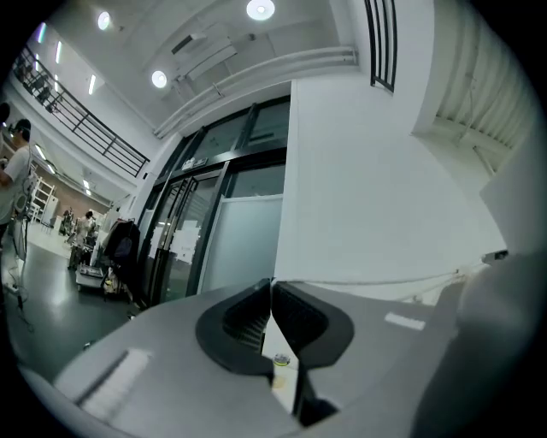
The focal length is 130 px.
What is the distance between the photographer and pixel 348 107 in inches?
41.42

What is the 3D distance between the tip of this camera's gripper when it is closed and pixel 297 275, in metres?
0.63

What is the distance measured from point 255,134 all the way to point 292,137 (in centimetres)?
146.9

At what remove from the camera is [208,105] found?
9.085ft

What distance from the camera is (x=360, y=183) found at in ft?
2.37

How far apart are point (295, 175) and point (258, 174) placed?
86.1cm

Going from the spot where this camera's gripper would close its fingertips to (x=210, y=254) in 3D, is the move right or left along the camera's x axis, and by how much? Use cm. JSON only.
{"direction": "left", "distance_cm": 68.2}

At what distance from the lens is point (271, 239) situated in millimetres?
1168

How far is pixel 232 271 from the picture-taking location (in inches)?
46.65

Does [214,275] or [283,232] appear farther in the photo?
[214,275]

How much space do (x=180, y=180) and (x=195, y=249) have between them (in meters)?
1.68

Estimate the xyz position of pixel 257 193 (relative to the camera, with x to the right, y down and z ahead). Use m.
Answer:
(-0.151, -0.269, 1.521)

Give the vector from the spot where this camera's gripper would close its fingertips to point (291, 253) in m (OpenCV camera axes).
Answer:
(0.113, 0.157, 0.589)

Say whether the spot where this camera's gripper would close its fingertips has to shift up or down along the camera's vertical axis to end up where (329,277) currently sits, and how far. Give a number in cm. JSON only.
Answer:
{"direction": "down", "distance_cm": 26.8}

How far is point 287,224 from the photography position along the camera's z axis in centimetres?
76.6

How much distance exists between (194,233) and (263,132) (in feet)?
6.78

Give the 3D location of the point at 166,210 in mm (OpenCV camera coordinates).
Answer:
(-1921, -98, 2001)

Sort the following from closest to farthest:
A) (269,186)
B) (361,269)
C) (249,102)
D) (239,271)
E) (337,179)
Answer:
(361,269)
(337,179)
(239,271)
(269,186)
(249,102)

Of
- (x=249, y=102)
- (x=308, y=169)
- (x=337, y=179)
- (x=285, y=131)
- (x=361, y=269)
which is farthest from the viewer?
(x=249, y=102)

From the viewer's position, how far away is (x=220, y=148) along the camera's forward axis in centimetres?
242.5

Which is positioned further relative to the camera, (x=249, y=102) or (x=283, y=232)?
(x=249, y=102)

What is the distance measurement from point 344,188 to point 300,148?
530mm

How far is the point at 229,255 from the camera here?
4.148 ft

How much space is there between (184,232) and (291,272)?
1.58 metres

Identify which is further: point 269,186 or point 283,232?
point 269,186

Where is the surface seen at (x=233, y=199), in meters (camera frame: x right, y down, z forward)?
(-0.448, -0.202, 1.539)

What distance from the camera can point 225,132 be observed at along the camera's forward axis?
2.74m
